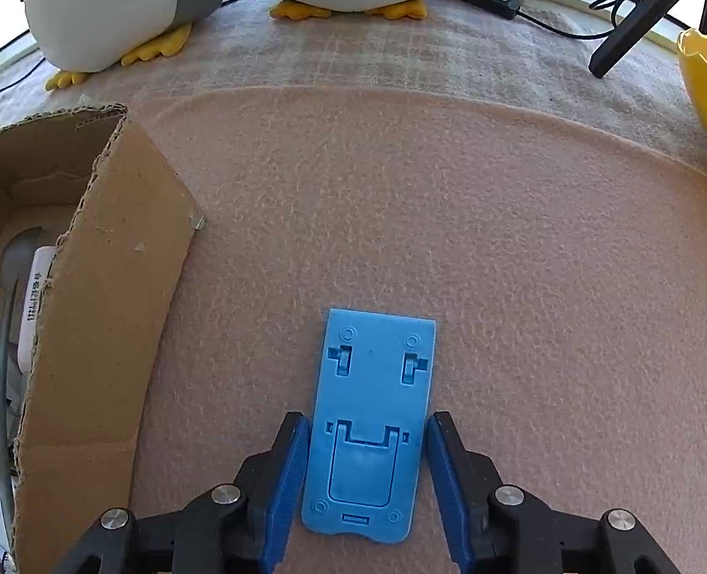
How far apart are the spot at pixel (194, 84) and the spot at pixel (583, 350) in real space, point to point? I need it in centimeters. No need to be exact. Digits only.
25
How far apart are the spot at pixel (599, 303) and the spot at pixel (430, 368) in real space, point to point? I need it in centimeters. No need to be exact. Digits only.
8
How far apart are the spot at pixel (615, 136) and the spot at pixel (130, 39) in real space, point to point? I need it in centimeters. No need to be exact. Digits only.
32
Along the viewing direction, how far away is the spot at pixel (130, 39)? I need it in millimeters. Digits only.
199
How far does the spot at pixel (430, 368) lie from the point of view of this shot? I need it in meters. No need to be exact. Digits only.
0.12
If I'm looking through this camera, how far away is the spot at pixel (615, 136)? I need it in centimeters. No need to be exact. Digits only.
17
